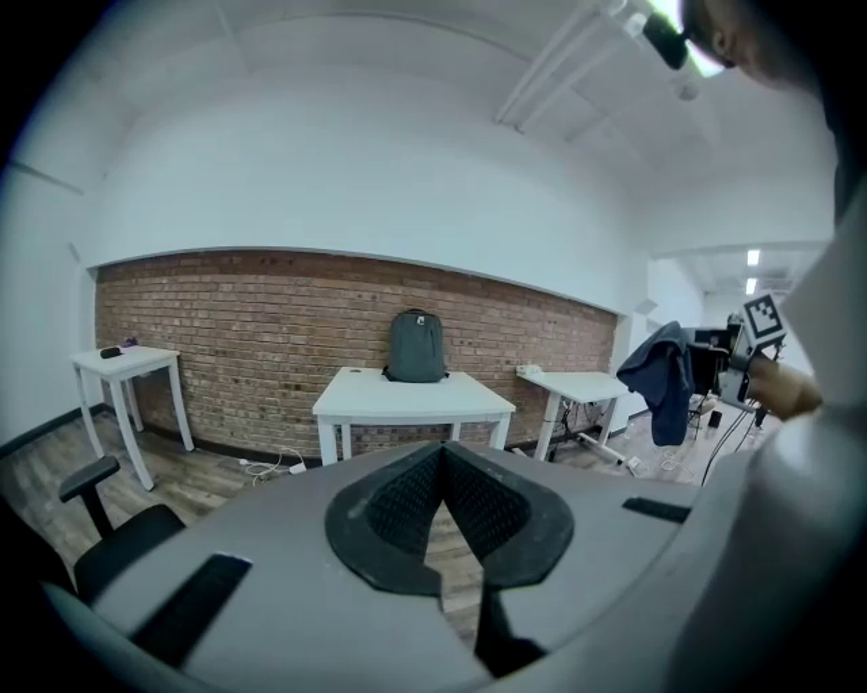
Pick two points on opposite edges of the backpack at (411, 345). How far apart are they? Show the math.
Physical size ≈ 27.2 cm
Edge pixels: (390, 345), (442, 345)
Apparent size = 442 - 390 = 52 px
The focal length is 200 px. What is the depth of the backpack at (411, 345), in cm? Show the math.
Distance = focal length · physical size / apparent size = 200 · 27.2 / 52 = 104.6 cm
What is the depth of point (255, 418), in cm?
105.2
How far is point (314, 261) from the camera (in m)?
1.06
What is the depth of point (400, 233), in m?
1.03
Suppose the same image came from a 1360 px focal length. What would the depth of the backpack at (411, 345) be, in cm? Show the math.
Distance = focal length · physical size / apparent size = 1360 · 27.2 / 52 = 711.4 cm
